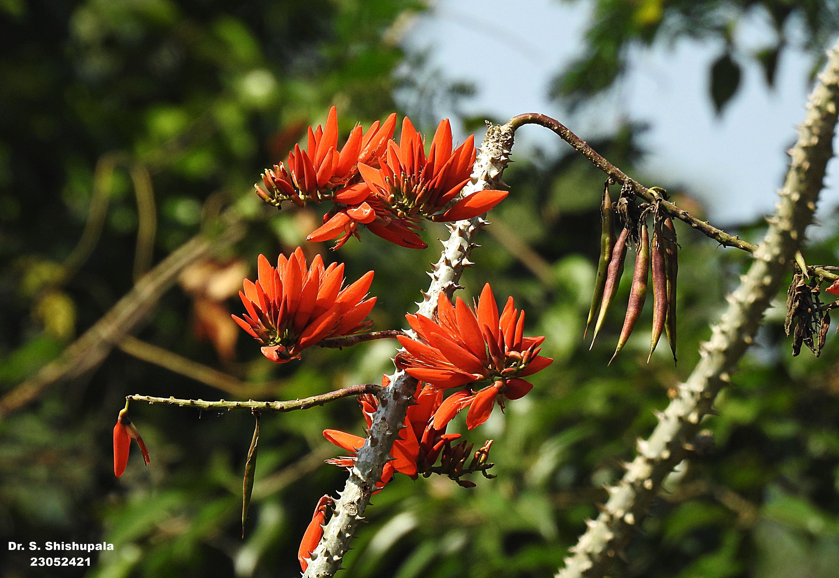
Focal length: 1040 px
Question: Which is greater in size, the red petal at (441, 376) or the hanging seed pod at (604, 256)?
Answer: The hanging seed pod.

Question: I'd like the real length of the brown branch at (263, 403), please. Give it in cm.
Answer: 14.4 cm.

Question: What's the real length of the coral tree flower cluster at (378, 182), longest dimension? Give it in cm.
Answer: 15.2 cm.

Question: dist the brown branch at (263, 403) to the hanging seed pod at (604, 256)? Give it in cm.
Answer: 21.6 cm.

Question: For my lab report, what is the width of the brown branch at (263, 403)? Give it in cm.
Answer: 0.4 cm.

